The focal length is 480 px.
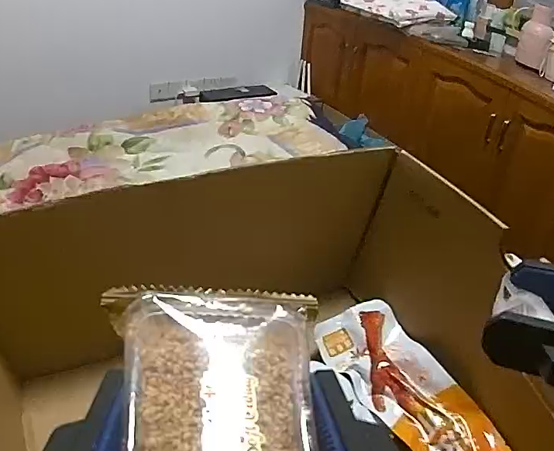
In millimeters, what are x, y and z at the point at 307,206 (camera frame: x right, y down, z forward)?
(21, -13, 323)

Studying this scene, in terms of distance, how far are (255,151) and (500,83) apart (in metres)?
0.841

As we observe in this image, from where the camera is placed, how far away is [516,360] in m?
0.133

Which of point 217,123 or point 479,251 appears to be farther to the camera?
point 217,123

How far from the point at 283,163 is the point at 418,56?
1.578 metres

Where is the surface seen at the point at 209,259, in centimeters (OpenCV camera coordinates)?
(-4.3, 2.2, 30.2)

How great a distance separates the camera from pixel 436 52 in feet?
5.155

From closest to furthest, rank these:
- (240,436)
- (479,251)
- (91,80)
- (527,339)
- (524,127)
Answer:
(240,436) < (527,339) < (479,251) < (524,127) < (91,80)

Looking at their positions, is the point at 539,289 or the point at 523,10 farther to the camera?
the point at 523,10

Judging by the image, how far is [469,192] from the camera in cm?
159.5

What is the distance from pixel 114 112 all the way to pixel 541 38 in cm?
177.1

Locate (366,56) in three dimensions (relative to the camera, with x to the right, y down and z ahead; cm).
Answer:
(38.8, -71.1, 190.0)

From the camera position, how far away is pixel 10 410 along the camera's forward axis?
0.748 feet

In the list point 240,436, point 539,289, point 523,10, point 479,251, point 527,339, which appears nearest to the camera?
point 240,436

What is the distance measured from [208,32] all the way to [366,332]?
1.968 metres

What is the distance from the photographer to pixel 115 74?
74.82 inches

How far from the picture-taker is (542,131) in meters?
1.273

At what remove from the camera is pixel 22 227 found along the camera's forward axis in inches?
8.83

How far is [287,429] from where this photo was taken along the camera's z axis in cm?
10.8

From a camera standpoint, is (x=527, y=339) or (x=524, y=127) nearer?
(x=527, y=339)

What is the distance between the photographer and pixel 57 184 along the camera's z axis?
0.997m

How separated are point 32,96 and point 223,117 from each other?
37.80 inches

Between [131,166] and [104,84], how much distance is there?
1005 mm
